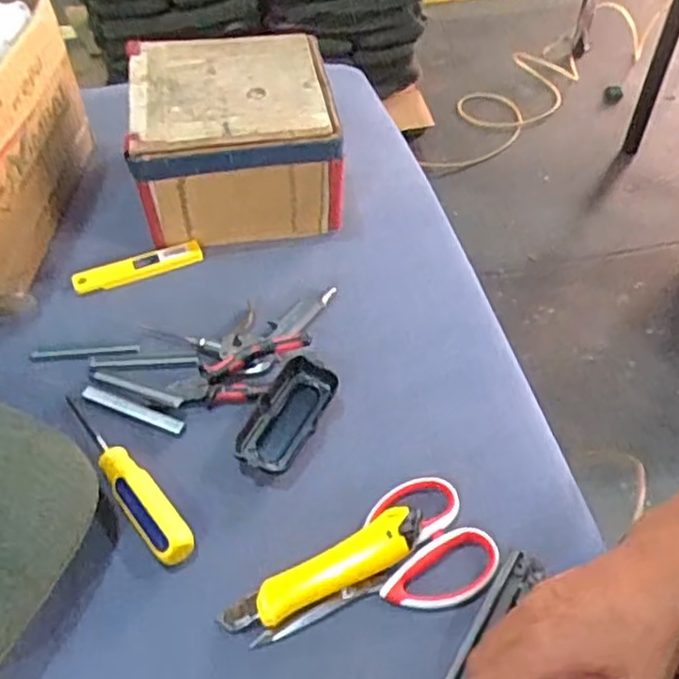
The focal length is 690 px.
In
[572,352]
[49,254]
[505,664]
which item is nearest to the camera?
[505,664]

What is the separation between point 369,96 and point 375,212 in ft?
0.98

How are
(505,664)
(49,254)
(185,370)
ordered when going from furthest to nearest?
(49,254) > (185,370) > (505,664)

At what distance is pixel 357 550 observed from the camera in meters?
0.51

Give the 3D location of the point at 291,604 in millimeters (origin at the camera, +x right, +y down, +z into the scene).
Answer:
(-35, 193, 502)

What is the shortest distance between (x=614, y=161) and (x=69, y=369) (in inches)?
75.51

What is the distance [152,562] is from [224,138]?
0.40 meters

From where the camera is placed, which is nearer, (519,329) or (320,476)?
(320,476)

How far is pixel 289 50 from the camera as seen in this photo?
78.3 centimetres

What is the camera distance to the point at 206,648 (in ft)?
1.60

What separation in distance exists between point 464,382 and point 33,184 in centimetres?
48.6

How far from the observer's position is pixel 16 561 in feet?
1.52

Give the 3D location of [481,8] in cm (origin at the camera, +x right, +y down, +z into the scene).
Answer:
(49.0, -114.4, 238.4)

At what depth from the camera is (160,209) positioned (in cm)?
72.4

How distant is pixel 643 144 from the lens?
214.0 centimetres

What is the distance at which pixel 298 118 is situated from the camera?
70.3 centimetres

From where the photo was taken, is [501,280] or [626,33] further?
[626,33]

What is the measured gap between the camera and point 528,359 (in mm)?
1625

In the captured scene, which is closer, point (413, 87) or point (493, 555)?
point (493, 555)

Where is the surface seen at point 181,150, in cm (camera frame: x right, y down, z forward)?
(-15.5, -18.5, 67.2)

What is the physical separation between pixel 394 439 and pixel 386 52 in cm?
168.6

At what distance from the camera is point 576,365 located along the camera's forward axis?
161.9cm

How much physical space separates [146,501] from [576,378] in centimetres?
127.1
